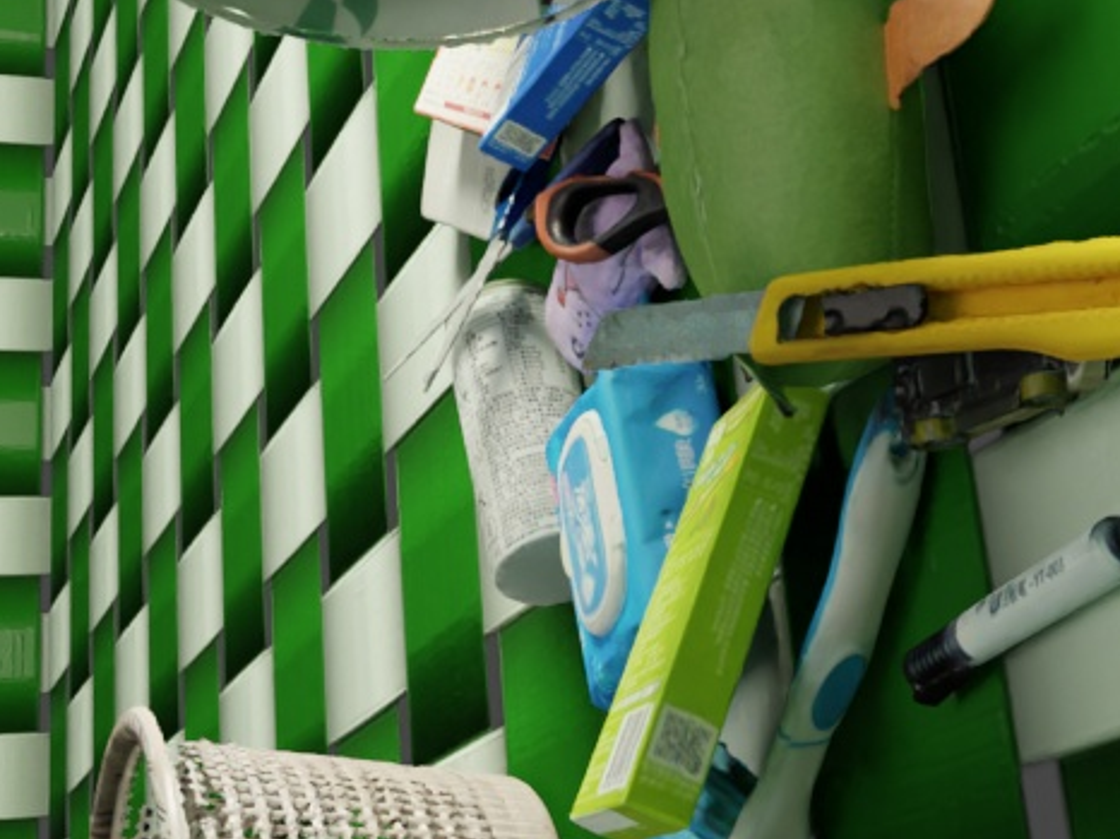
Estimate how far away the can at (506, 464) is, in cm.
100.1
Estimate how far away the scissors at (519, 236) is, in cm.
101.0
